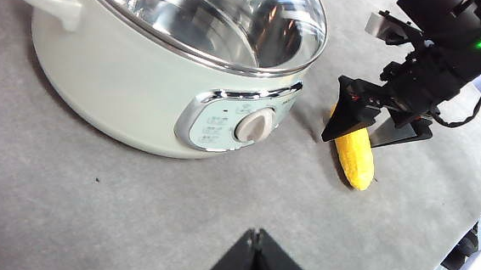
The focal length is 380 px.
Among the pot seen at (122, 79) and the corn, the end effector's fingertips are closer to the pot.
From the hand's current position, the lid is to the left.
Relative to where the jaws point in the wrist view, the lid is 0.081 m up.
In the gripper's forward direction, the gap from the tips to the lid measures 0.362 m.
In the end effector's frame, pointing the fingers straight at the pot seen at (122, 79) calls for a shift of 0.097 m left and 0.031 m up.
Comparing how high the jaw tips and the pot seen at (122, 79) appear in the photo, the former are lower.
